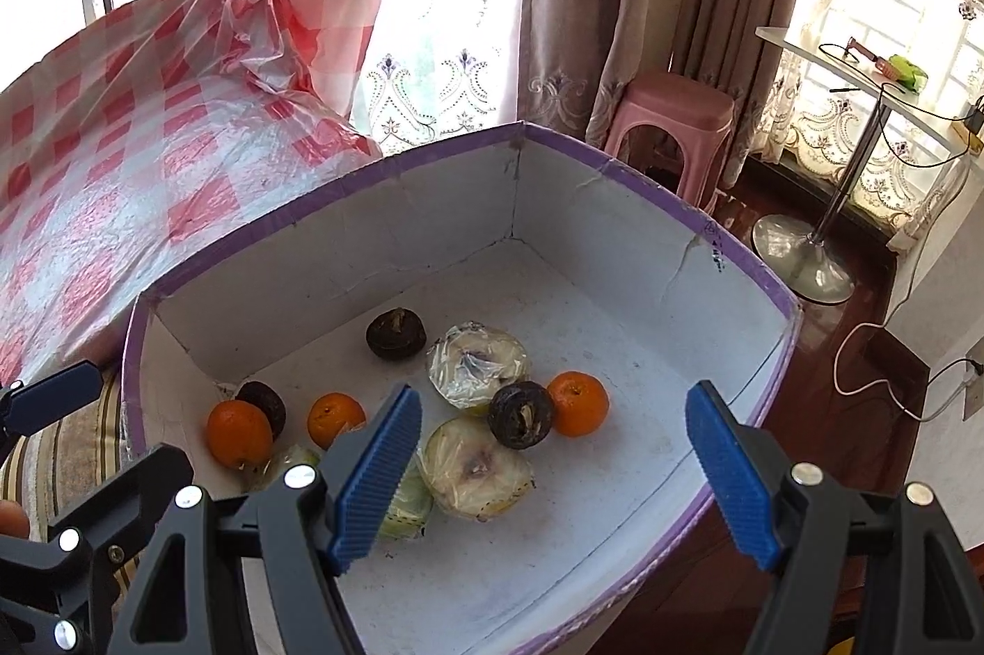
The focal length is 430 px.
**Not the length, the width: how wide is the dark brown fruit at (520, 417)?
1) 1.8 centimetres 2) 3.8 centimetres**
2

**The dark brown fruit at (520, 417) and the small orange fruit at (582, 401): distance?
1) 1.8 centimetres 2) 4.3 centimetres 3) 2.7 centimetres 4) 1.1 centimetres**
2

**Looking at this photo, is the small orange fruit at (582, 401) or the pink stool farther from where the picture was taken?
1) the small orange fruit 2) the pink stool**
2

